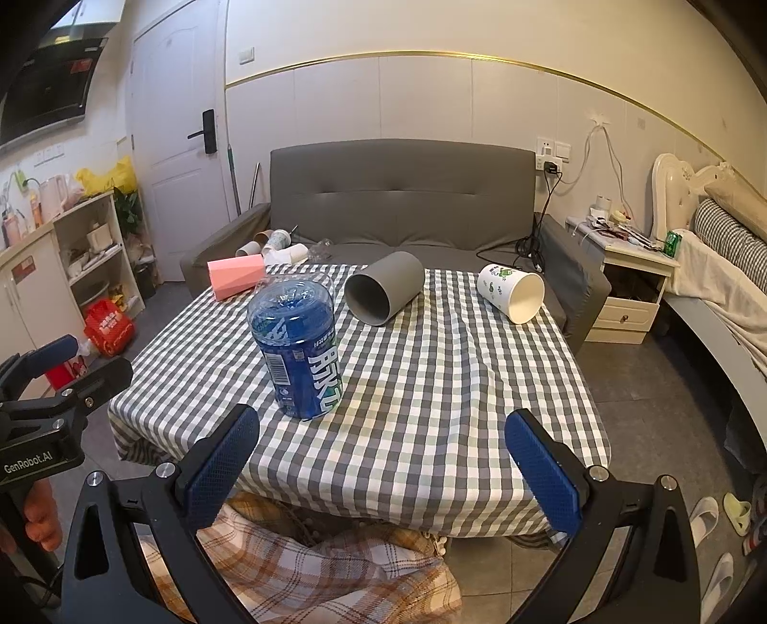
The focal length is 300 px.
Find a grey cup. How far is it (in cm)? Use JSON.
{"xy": [392, 291], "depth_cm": 34.8}
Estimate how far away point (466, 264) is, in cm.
102.5
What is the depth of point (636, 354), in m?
1.000
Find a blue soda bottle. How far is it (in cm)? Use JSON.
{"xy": [291, 319], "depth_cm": 20.6}
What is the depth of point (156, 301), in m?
1.542
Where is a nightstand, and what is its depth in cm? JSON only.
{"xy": [624, 310], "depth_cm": 98.0}
